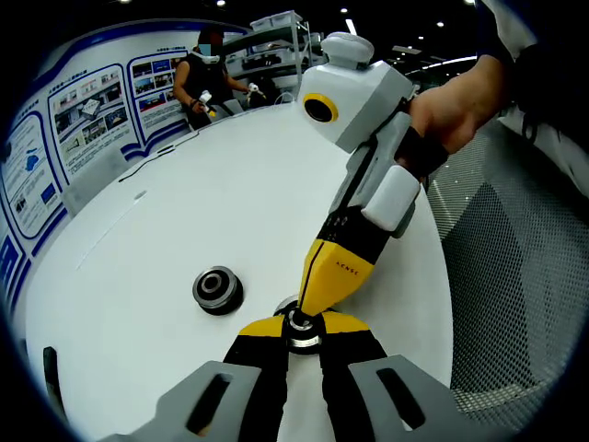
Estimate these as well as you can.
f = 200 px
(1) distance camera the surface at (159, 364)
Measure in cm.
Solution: 10.5 cm, roughly.
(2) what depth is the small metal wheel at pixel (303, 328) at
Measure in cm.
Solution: Its depth is about 12.0 cm.
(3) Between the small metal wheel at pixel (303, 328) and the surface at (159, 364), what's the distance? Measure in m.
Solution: It comes to 0.136 m.
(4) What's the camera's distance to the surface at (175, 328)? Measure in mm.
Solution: About 135 mm from the camera.
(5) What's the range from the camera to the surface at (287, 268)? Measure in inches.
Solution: It's 7.1 in away.
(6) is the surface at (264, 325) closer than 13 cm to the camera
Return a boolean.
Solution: true
